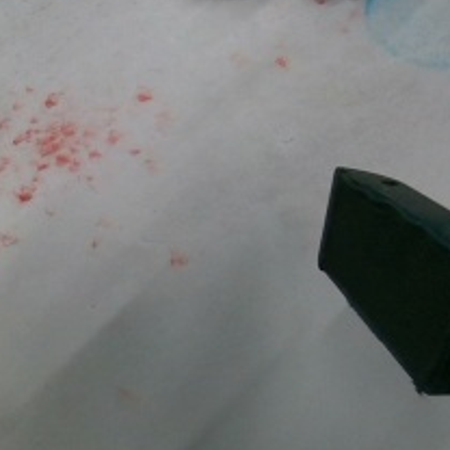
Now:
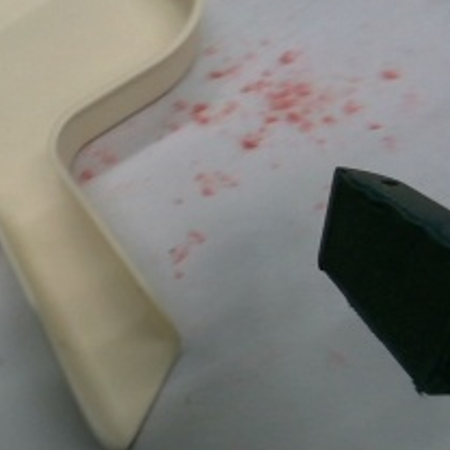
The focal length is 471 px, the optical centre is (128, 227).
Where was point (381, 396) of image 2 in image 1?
[169, 423]
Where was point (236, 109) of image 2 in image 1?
[10, 163]
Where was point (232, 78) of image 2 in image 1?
[3, 133]
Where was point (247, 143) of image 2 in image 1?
[23, 196]
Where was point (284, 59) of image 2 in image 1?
[48, 103]
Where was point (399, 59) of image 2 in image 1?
[150, 80]
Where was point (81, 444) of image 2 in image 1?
out of view
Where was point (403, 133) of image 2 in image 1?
[161, 152]
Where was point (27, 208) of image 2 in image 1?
out of view
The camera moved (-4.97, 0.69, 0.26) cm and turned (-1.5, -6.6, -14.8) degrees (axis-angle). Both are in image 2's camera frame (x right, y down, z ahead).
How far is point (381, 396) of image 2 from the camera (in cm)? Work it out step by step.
Same point in image 1: (169, 423)
Lens distortion: small
Without the rotation = (169, 423) rotated by (1.5, 6.6, 14.8) degrees = (173, 422)
Disparity in x = 173 − 381 = -208 px
Pixels from centre = 173 − 128 = 45 px
Depth = (focal length × move right − pixels from centre × move ahead) ÷ disparity = (471 × (-4.97) − 45 × 0.26) ÷ (-208) = (-2340.87 − 11.7) ÷ (-208) = -2352.57 ÷ (-208) = 11.3 cm
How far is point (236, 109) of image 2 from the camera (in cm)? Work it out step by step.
Same point in image 1: (10, 163)
Lens distortion: small
Without the rotation = (10, 163) rotated by (1.5, 6.6, 14.8) degrees = (87, 131)
Disparity in x = 87 − 236 = -149 px
Pixels from centre = 87 − 128 = -41 px
Depth = (focal length × move right − pixels from centre × move ahead) ÷ disparity = (471 × (-4.97) − (-41) × 0.26) ÷ (-149) = (-2340.87 − (-10.66)) ÷ (-149) = -2330.21 ÷ (-149) = 15.6 cm
